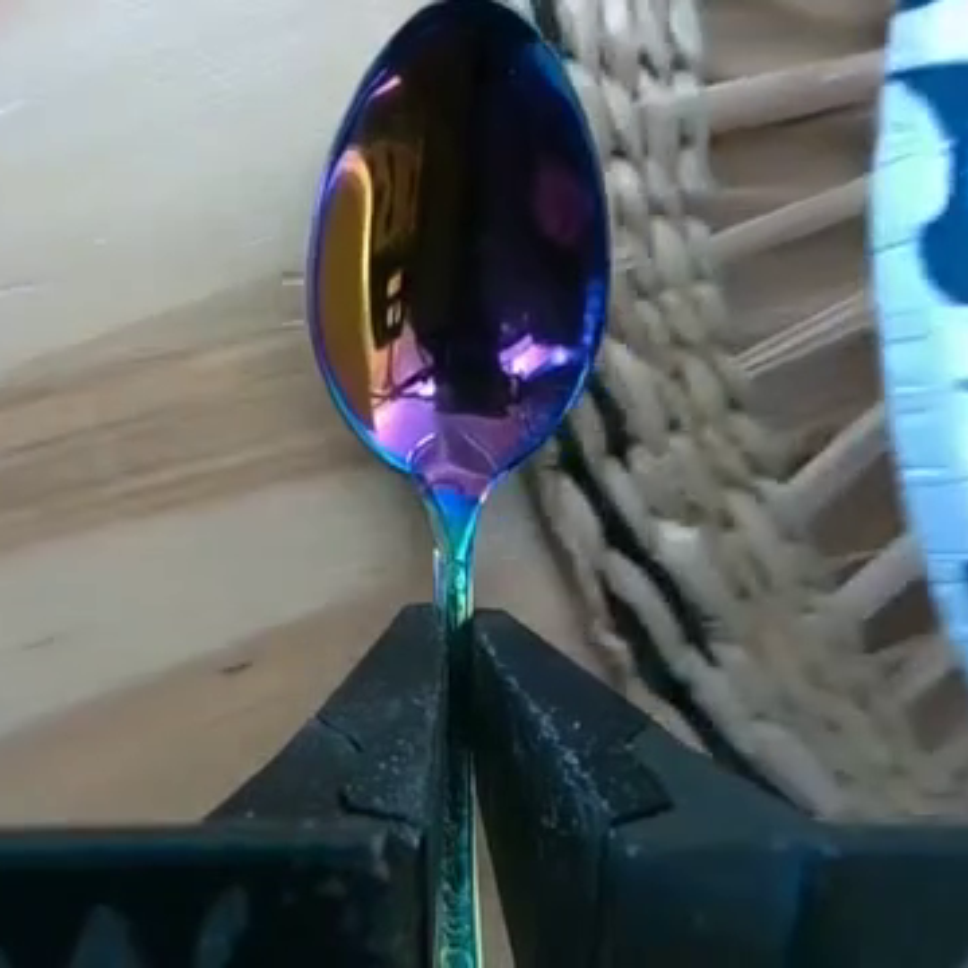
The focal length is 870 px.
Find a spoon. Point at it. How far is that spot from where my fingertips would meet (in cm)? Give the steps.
Where the fingertips would meet: pixel (457, 642), depth ≈ 11.0 cm
Spoon: pixel (461, 213), depth ≈ 10.2 cm
Ahead = object depth − fingertip depth = 10.2 − 11.0 = -0.8 cm
Right of the fingertips ≈ 0.0 cm
Down from the fingertips ≈ -5.1 cm
Distance = √(ahead² + right² + down²) = √((-0.8)² + 0.0² + (-5.1)²) = 5.2 cm
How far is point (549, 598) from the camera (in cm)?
11.3
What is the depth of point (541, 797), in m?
0.070
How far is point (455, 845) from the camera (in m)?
0.096
